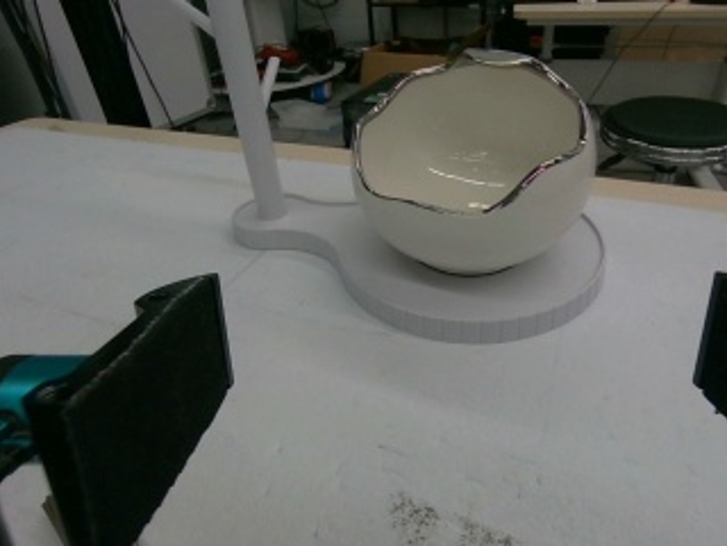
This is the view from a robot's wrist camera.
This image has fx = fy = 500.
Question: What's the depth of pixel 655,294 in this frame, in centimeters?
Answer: About 27.5 centimeters.

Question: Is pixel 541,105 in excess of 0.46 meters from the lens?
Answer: no

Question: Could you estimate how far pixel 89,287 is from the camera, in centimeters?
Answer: It's 33.1 centimeters away.

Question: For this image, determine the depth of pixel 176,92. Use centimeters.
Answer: Roughly 262.8 centimeters from the viewpoint.

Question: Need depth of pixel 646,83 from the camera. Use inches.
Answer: Approximately 83.4 inches.

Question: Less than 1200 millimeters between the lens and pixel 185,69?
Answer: no

